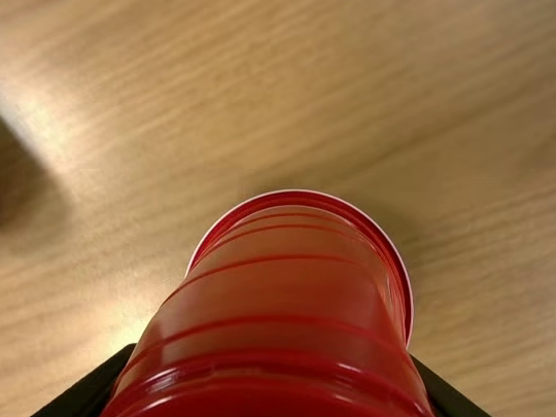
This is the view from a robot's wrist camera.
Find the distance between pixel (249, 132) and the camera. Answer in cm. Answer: 19.0 cm
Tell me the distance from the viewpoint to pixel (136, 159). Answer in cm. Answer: 19.4 cm
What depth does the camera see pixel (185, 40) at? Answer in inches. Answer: 7.4 in
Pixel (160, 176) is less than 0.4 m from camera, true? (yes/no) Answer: yes
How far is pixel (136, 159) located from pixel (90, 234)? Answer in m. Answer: 0.046 m
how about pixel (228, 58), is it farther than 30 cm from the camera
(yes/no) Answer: no
